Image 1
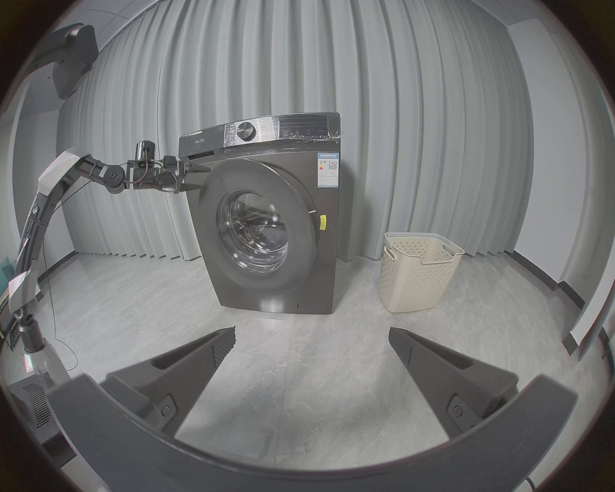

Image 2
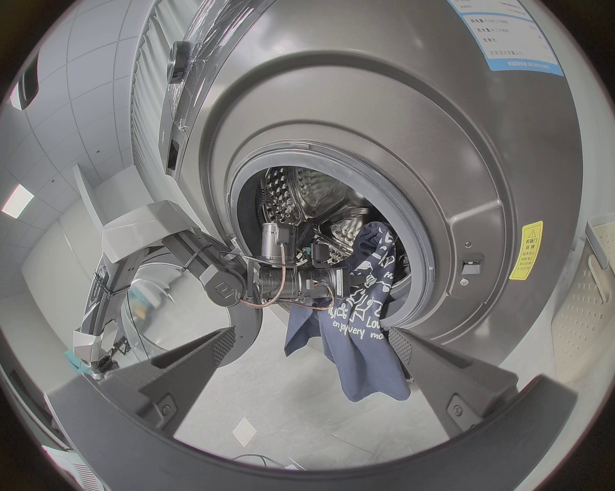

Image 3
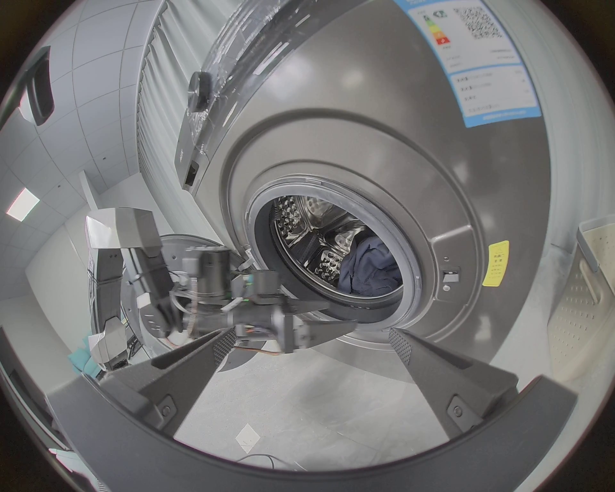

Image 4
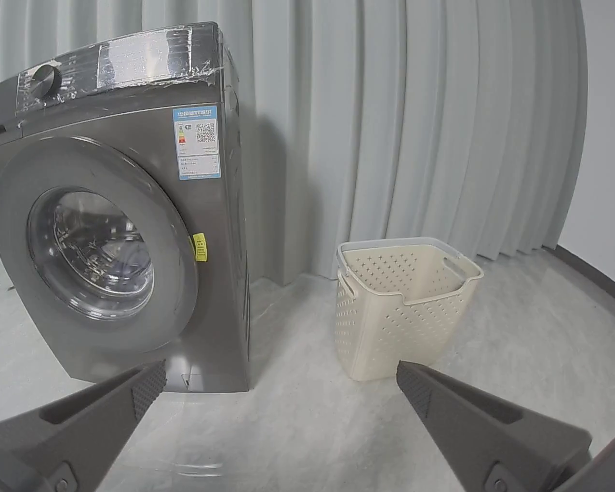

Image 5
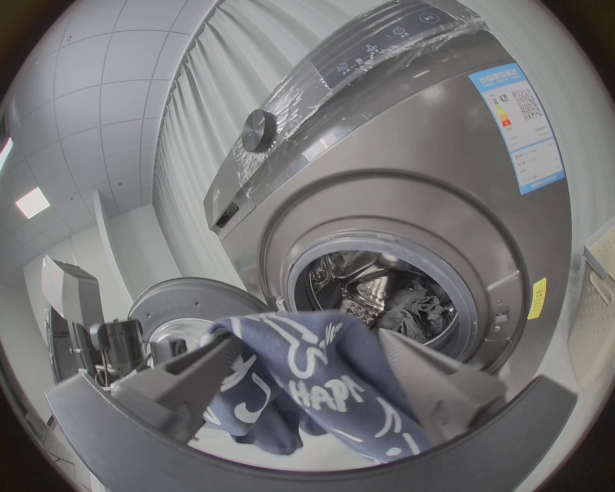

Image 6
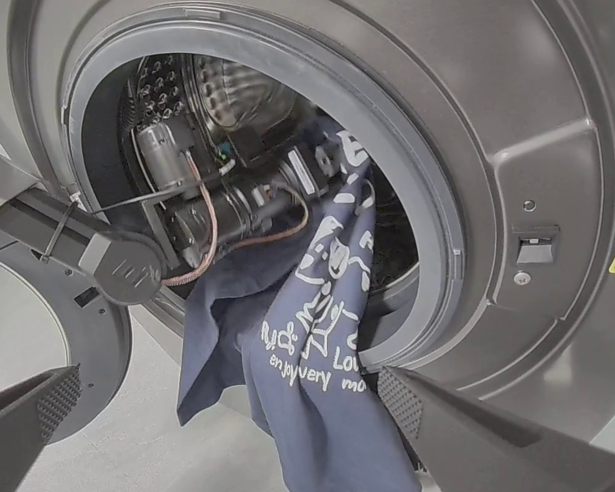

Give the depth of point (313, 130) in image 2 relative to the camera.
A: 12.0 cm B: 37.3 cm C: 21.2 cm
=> A
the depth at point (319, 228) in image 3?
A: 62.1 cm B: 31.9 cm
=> A
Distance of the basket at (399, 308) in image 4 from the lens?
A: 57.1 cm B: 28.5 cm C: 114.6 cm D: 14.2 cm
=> A
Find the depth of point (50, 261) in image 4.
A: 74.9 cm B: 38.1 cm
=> B
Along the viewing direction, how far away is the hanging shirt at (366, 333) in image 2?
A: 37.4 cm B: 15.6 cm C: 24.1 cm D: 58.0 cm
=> C
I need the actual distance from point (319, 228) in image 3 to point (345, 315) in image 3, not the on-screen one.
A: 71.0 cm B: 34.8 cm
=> B
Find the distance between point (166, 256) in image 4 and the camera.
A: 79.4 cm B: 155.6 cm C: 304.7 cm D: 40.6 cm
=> D
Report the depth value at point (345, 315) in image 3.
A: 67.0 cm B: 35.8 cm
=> B
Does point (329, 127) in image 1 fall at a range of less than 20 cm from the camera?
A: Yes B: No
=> B
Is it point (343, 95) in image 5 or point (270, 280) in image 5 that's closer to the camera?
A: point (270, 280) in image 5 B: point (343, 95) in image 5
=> B
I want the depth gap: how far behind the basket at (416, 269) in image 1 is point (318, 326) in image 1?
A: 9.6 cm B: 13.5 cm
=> A
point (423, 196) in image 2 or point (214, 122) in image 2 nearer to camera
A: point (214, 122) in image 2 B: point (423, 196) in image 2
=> B
